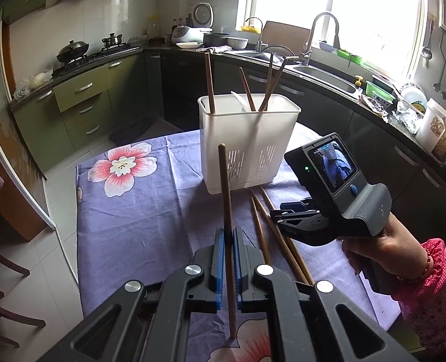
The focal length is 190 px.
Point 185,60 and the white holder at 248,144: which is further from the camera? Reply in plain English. Comparing the white holder at 248,144 and point 185,60, the more distant object is point 185,60.
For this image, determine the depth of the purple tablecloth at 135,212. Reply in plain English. The depth of the purple tablecloth at 135,212 is 304 mm.
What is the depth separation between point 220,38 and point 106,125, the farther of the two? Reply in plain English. The extra depth of point 106,125 over point 220,38 is 420 mm.
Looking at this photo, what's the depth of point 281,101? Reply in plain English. In camera coordinates, point 281,101 has a depth of 292 mm.
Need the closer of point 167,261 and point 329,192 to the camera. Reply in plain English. Point 167,261 and point 329,192 differ in depth, and the closer of them is point 329,192.
